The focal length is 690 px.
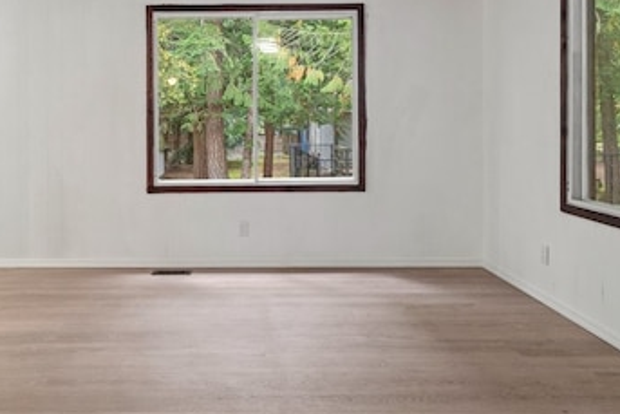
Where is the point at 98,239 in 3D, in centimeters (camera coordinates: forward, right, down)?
(573, -177, 27)

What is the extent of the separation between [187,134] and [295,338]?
2488 millimetres

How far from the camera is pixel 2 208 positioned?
5.62m

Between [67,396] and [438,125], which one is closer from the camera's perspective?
[67,396]

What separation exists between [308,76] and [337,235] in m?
1.36

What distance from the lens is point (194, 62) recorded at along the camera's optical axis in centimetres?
572

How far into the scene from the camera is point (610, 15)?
408 cm

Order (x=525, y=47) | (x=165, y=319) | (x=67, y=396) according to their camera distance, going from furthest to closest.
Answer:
(x=525, y=47) > (x=165, y=319) > (x=67, y=396)

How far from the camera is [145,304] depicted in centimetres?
458

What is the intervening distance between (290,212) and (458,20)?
2.13m

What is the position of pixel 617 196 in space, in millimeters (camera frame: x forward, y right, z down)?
(4135, 1740, -73)

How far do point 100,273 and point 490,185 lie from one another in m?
3.24

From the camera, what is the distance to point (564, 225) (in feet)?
15.1

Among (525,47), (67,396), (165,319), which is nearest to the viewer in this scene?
(67,396)

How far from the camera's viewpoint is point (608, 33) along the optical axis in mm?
4115

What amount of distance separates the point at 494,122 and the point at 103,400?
12.8ft

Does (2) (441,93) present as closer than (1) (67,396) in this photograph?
No

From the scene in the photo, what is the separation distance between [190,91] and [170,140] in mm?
446

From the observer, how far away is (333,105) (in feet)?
19.2

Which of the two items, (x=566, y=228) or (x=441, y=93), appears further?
(x=441, y=93)

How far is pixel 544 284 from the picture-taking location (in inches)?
191

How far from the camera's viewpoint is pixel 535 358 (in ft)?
12.1

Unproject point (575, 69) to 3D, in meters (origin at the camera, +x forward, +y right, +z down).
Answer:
(4.43, 1.65, -0.87)
